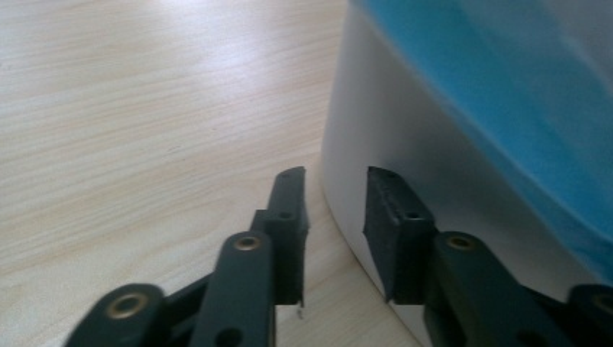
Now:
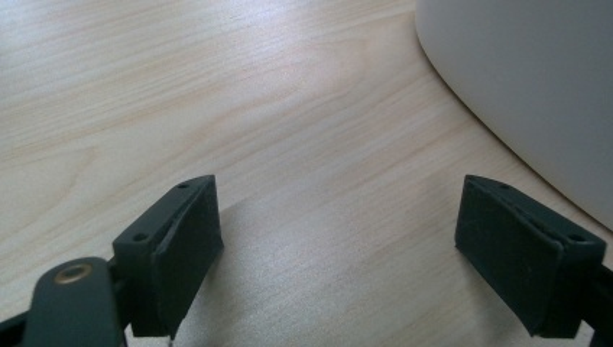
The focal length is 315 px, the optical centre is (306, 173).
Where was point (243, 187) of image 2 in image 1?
hidden
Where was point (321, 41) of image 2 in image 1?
[243, 180]
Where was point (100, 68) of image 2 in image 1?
[39, 197]
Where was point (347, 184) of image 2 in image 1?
hidden
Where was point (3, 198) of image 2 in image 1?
out of view
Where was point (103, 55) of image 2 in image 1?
[45, 183]
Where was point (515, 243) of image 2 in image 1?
on the gripper
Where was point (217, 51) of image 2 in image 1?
[151, 185]
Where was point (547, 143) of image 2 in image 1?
hidden
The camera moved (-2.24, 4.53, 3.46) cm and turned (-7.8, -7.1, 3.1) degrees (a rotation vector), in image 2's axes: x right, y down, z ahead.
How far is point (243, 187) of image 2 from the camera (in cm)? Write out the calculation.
Same point in image 1: hidden, so can't triangulate
Depth ≈ 12.0 cm
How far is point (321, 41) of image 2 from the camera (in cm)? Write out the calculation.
Same point in image 1: (243, 180)
Lens distortion: small
Without the rotation = (243, 180) rotated by (7.8, 7.1, -3.1) degrees = (282, 139)
Parallax in y = 139 - 41 = 98 px
Pixels from centre = 139 - 173 = -34 px
Depth = (focal length × move down - pixels from centre × move ahead) / parallax = (315 × 4.53 - (-34) × 3.46) / 98 = (1426.95 - (-117.64)) / 98 = 1544.59 / 98 = 15.8 cm
